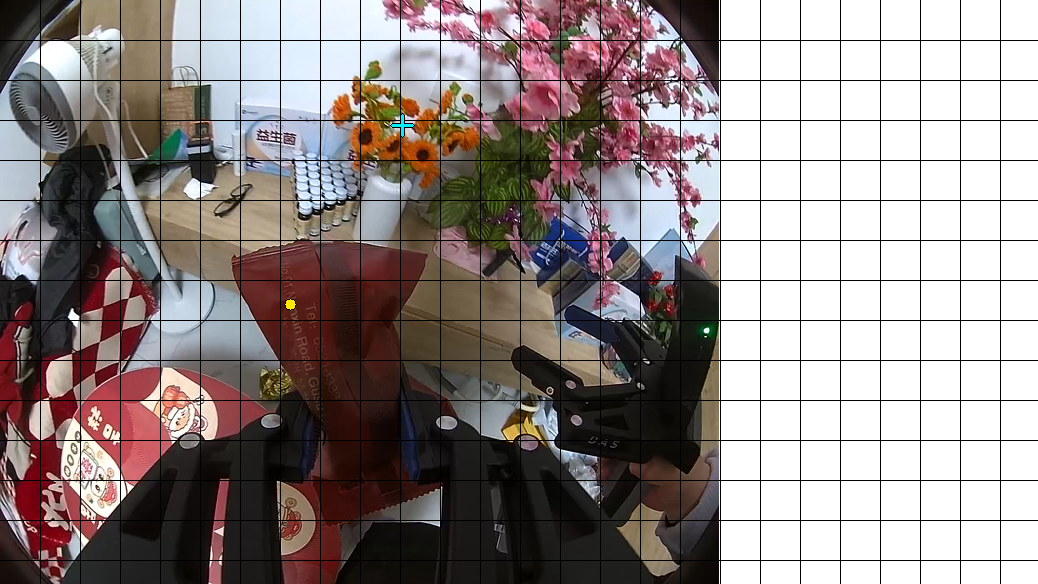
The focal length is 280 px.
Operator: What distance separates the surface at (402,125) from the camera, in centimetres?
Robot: 61.6 centimeters
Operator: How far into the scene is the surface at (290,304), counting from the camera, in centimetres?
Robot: 7.8 centimeters
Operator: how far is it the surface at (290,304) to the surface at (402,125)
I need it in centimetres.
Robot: 71.8 centimeters
